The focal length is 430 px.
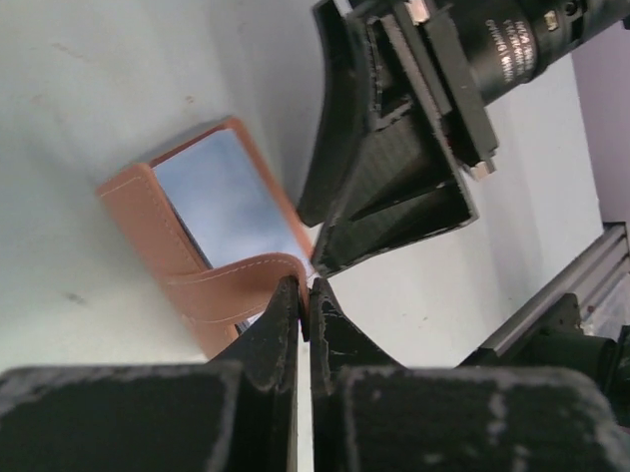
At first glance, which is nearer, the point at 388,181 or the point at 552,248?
the point at 388,181

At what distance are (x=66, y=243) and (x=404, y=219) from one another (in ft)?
0.508

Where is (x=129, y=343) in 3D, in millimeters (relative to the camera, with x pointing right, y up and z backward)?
(-89, -52, -204)

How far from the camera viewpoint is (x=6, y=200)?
177 millimetres

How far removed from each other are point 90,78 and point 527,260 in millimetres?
419

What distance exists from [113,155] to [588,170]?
57.2 centimetres

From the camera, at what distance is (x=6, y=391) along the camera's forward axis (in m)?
0.032

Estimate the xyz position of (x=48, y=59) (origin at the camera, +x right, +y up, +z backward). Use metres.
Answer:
(-0.119, 0.079, -0.189)

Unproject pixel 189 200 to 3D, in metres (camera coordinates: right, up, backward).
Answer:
(-0.065, 0.019, -0.221)

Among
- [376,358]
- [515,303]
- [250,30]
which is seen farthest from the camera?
[515,303]

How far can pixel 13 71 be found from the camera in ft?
0.592

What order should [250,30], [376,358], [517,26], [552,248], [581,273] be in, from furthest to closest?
[581,273], [552,248], [250,30], [517,26], [376,358]

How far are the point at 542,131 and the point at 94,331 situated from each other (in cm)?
48.1

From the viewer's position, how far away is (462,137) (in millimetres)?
189

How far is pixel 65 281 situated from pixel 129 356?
1.81 inches

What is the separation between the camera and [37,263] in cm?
18.3

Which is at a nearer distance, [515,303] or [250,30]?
[250,30]

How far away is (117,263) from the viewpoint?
203 millimetres

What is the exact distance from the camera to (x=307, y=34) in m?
0.280

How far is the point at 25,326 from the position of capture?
0.179m

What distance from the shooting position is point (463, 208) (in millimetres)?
191

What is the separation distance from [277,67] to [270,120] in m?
0.034

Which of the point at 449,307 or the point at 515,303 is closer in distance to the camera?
the point at 449,307
